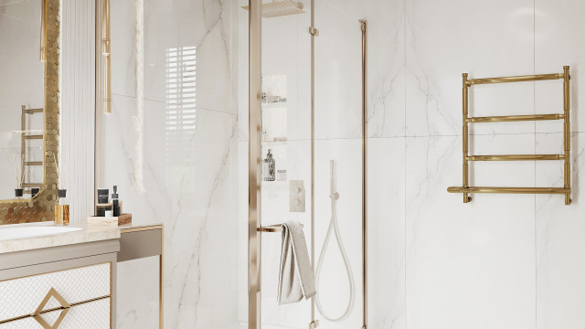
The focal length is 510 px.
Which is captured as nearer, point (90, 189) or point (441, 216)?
point (90, 189)

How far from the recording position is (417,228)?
3.07m

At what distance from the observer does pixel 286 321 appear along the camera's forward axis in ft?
7.43

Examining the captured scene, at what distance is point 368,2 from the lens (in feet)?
10.4

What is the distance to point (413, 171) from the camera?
10.1 ft

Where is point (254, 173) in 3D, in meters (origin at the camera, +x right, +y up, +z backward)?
(-0.15, -0.03, -2.06)

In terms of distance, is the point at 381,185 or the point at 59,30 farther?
the point at 381,185

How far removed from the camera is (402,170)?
3.11m

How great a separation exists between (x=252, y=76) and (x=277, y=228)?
25.3 inches

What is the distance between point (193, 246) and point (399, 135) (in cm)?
158

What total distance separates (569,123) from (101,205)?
2299 mm

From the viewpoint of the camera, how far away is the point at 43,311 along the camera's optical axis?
1.52 metres

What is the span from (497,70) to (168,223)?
2003mm

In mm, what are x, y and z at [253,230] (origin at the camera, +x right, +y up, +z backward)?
(-157, -267, -2070)

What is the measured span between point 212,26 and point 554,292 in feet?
7.35

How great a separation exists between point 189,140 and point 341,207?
1.10 meters

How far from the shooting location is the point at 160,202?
204 centimetres

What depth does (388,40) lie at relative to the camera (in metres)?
3.14

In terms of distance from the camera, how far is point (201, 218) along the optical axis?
2.02 m

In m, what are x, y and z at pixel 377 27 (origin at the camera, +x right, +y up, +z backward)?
(0.52, 0.84, -3.16)
